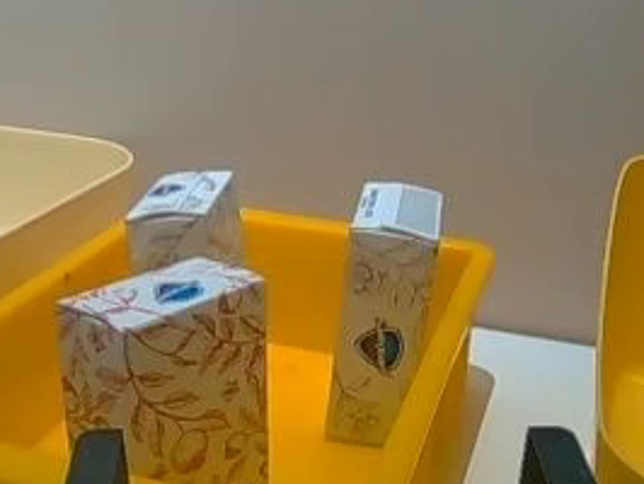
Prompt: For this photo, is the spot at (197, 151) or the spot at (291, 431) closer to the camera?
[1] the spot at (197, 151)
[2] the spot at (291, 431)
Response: 2

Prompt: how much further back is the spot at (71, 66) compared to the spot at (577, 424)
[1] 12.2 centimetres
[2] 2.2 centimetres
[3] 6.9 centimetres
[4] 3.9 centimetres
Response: 1

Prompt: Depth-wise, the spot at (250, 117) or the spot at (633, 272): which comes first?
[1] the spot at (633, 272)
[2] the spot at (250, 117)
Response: 1

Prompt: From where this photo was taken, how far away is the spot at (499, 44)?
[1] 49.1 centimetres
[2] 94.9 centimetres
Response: 1

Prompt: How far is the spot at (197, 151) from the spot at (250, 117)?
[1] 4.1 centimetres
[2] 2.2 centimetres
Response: 1

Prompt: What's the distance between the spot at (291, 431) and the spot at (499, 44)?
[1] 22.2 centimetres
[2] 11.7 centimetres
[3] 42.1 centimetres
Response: 1

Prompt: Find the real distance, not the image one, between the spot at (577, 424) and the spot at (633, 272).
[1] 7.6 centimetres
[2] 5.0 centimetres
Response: 1

